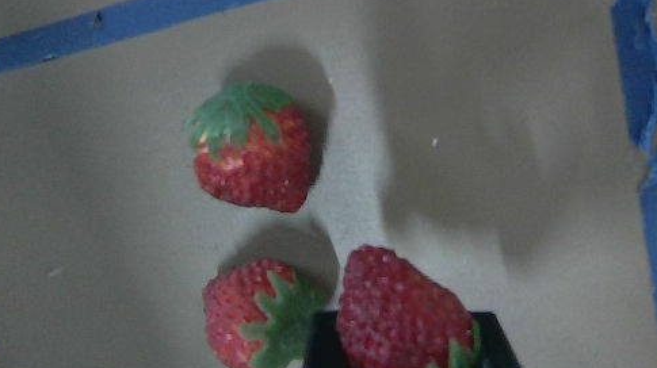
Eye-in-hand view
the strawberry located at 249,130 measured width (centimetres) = 2.9
